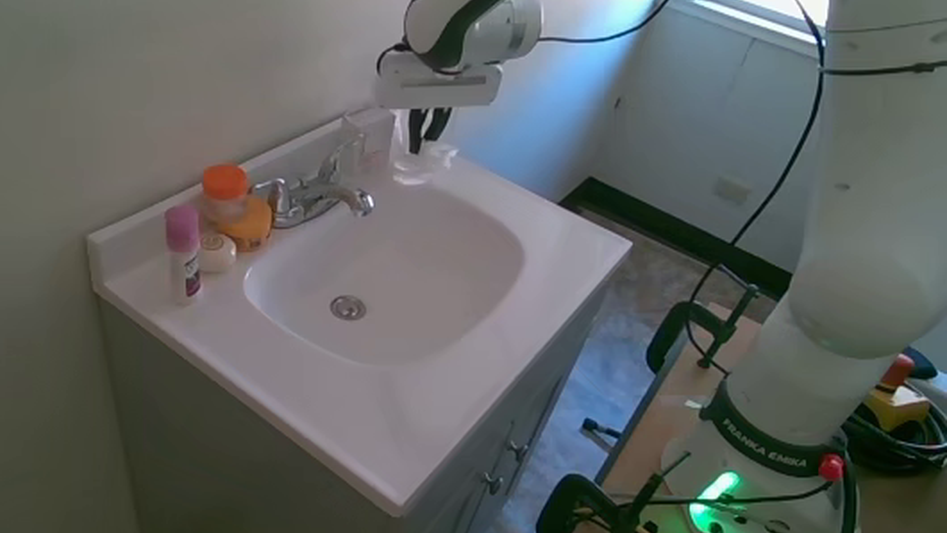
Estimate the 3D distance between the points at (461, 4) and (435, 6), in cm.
4.1
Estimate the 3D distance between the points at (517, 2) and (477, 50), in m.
0.077
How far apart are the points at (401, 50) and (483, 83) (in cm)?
14.9
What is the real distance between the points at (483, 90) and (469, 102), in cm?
2.8
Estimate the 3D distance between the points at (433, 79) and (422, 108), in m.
0.051
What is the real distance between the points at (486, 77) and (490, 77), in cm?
0.5
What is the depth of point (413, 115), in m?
1.075
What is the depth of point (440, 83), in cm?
104.0
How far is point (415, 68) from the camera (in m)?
1.003
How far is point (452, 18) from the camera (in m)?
0.809
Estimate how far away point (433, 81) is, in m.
1.033
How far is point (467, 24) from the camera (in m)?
0.802
